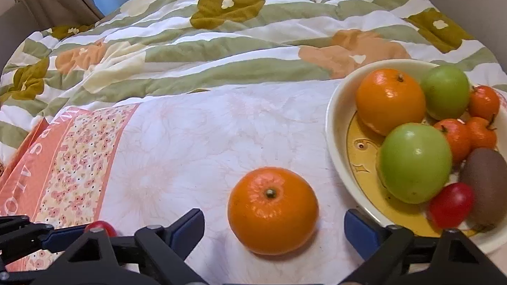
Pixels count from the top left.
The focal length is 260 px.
Prompt: To centre the tomato at x=449, y=208 in the photo, should the tomato at x=449, y=208 be slid right or left, as seen from the camera?
[a] left
[b] right
Response: a

Prompt: When passing the orange at x=271, y=206 over to the tomato at x=449, y=208, does the object travel rightward in the photo?
[a] yes
[b] no
Response: a

Prompt: Starting from the centre of the picture, which direction leads away from the bowl at x=338, y=144, left or right?
[a] right
[b] left
Response: b

